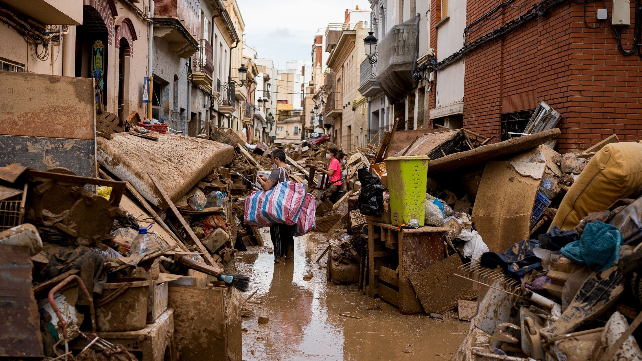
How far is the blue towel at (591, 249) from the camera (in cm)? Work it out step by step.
Edges: (575, 263), (614, 226)
Actual size ≈ 30.0 cm
Apparent size = √((614 - 575)² + (263 - 226)²) = 54 px
Focal length ≈ 570 px
Distance from the camera = focal length × actual size / apparent size = 570 × 30.0 / 54 = 316.7 cm
